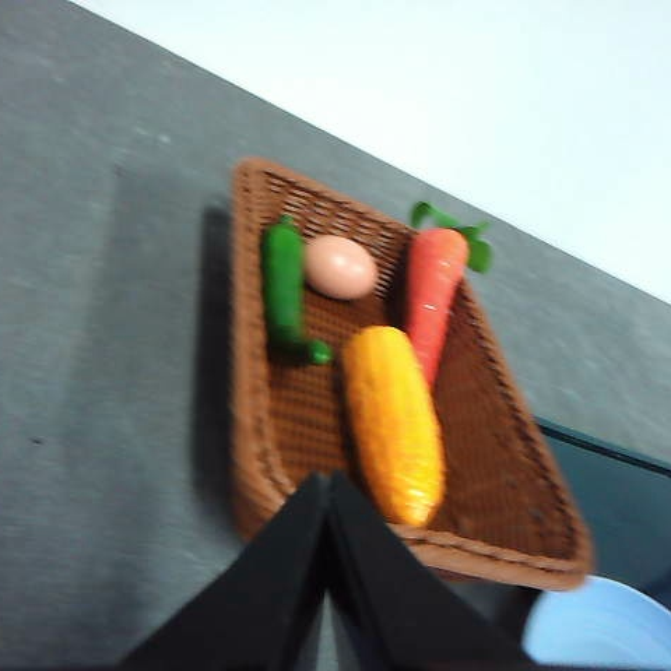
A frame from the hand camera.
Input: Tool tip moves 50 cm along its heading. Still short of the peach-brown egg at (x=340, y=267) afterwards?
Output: No
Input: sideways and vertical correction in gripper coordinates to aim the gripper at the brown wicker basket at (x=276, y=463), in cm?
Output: left 2.1 / down 6.5
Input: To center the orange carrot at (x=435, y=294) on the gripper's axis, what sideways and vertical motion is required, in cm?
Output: right 7.7 / down 5.9
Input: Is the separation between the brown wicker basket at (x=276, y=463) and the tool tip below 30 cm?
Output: Yes
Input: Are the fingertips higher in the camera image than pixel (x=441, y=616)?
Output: Yes
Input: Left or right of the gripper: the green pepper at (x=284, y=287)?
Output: left
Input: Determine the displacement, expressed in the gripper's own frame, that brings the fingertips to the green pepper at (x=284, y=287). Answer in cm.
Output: left 2.8 / down 3.9 / forward 27.8
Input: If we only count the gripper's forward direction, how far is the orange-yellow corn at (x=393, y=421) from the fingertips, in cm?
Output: 19.2
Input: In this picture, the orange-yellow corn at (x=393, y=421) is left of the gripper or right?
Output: right
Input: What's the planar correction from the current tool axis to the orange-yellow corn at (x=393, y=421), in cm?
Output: right 3.4 / down 8.8
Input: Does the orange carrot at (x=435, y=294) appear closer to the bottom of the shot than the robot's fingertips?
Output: No
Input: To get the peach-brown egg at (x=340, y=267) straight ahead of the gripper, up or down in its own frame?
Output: down
